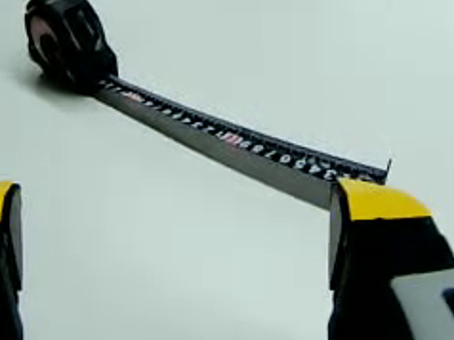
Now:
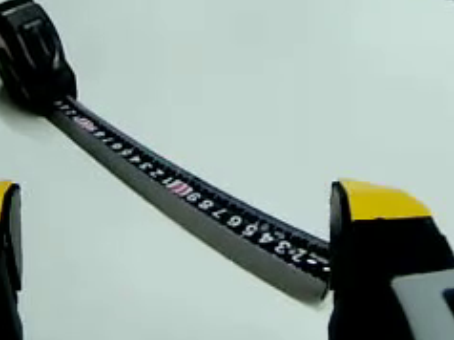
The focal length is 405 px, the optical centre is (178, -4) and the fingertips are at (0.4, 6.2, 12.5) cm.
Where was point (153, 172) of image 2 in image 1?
[206, 131]
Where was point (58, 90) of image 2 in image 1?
[101, 70]
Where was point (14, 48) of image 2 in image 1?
[60, 33]
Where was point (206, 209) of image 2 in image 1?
[261, 157]
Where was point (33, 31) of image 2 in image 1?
[77, 15]
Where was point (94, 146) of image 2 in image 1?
[146, 115]
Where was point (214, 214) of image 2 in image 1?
[267, 169]
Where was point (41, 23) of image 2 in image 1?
[83, 8]
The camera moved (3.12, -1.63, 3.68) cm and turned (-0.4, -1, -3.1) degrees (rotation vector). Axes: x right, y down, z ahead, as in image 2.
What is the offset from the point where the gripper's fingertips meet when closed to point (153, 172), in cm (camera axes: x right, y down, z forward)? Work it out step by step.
Same point in image 1: (206, 131)
Lens distortion: significant, but it mostly cancels in the depth
Corrected for the turn = (206, 131) rotated by (0.4, 1, 3.1) degrees = (206, 130)
Shift in x = 206 − 153 = 53 px
Pixels from centre = 206 − 178 = 28 px
Depth = (focal length × move right − pixels from centre × move ahead) / shift = (405 × 3.12 − 28 × 3.68) / 53 = (1263.6 − 103.04) / 53 = 1160.56 / 53 = 21.9 cm
Right of the camera ≈ -1.4 cm
Down from the camera ≈ 10.2 cm
From the fingertips = (right, down, depth) − fingertips = (-1.4, 10.2, 21.9) − (0.4, 6.2, 12.5) = (-1.8, 4.0, 9.4) cm
Between the fingers? no
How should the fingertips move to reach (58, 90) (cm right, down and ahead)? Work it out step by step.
Same point in image 1: (101, 70)
Lens distortion: too large to triangulate
Depth by eye ≈ 30.1 cm
Right of the camera ≈ -9.4 cm
Down from the camera ≈ 7.3 cm
From the fingertips = (right, down, depth) − fingertips = (-9.4, 7.3, 30.1) − (0.4, 6.2, 12.5) = (-9.8, 1.1, 17.6) cm
Between the fingers? no
